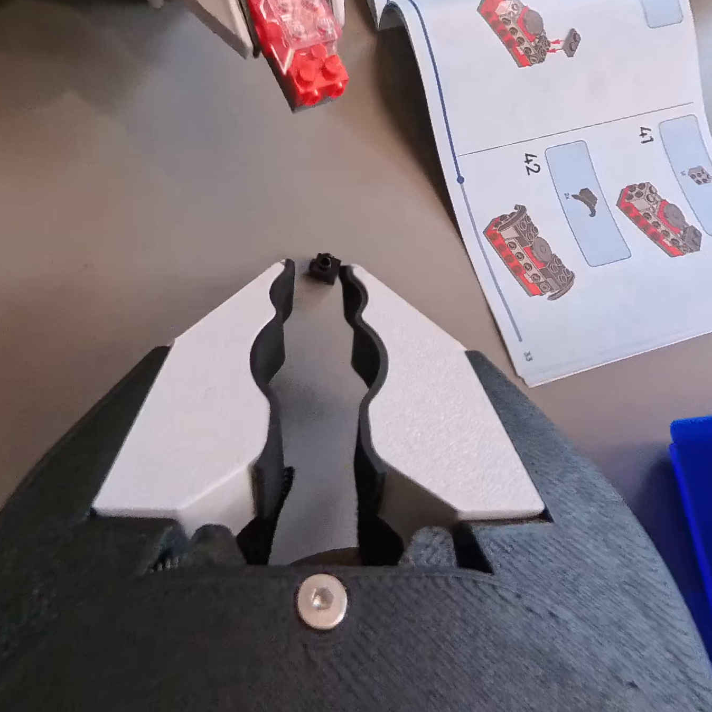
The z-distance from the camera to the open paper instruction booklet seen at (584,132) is 18.6 cm.
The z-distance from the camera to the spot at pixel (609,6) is 17.9 cm.
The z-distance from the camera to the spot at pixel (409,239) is 17.6 cm.
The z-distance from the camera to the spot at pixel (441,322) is 17.1 cm.
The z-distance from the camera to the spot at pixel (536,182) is 18.3 cm.
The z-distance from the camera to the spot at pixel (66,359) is 15.2 cm.
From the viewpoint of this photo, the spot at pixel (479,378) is 9.3 cm away.
